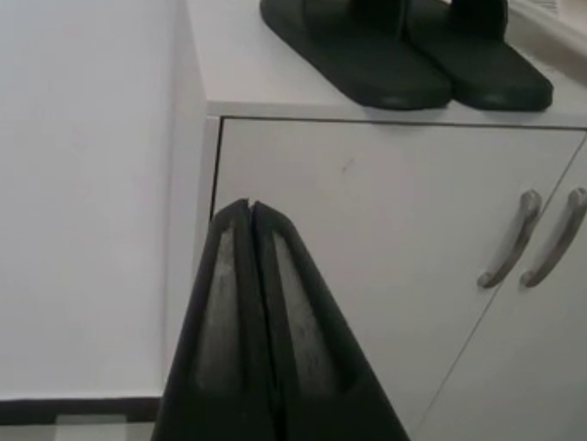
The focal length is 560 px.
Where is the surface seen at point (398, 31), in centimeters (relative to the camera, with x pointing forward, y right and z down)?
(32.7, 5.6, -10.4)

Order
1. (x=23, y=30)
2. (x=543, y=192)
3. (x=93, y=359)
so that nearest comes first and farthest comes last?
1. (x=543, y=192)
2. (x=23, y=30)
3. (x=93, y=359)

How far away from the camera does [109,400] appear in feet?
2.380

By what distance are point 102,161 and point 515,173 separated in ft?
1.176

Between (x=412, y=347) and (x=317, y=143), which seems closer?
(x=317, y=143)

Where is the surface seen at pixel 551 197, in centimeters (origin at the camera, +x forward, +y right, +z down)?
(34.4, 14.3, -1.3)

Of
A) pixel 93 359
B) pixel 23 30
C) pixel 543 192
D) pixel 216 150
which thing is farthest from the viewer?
pixel 93 359

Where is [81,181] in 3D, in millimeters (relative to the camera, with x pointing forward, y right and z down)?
(527, -206, -38)

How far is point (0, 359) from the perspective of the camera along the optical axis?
0.642 meters

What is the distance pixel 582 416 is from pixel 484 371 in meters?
0.156

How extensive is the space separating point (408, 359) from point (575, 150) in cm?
16.6

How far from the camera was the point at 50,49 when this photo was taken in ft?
1.503

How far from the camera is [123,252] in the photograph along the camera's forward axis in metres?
0.585

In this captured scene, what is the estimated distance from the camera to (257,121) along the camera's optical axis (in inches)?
10.28

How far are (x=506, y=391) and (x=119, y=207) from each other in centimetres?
38.3

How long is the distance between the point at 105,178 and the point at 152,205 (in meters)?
0.055

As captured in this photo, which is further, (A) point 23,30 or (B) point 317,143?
(A) point 23,30

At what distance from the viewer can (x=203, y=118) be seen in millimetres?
257

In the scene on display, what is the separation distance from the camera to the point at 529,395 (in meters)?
0.485

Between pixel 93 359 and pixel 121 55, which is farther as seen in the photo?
pixel 93 359

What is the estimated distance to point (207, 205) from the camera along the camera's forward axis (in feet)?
0.921

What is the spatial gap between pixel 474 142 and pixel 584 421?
0.363 metres

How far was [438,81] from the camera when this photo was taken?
0.938ft
